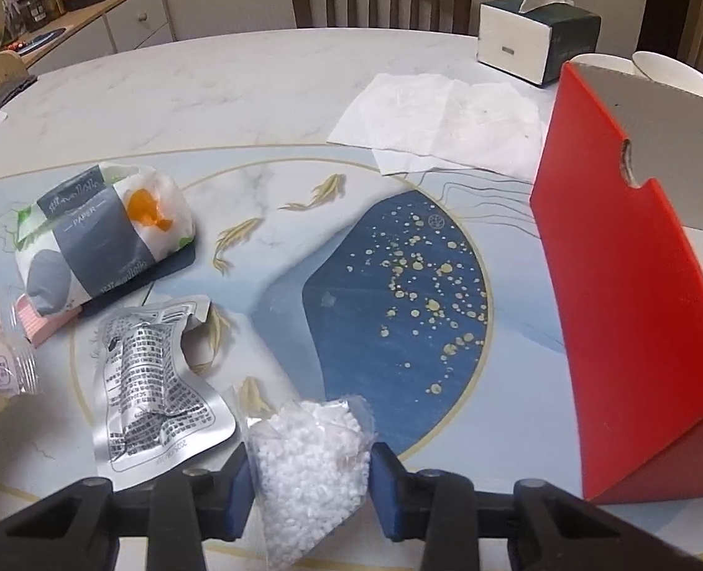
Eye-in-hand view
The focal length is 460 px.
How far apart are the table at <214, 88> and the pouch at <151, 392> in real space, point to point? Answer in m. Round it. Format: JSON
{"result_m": 0.36}
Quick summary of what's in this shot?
A gripper is holding a clear packet of small white beads over a patterned table with a silver pouch, a wrapped pack, some tissues and a red box.
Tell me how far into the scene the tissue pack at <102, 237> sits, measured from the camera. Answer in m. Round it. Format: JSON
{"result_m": 0.23}
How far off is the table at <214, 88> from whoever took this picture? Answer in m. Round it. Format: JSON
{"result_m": 0.44}
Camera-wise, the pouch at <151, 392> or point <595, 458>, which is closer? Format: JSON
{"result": "point <595, 458>"}
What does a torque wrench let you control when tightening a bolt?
The torque applied
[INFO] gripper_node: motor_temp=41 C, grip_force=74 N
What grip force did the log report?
The log reported a grip force of 74 N.
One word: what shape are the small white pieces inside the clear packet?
Round
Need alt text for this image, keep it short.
Robot gripper holding a clear packet of white beads above a cluttered tabletop.
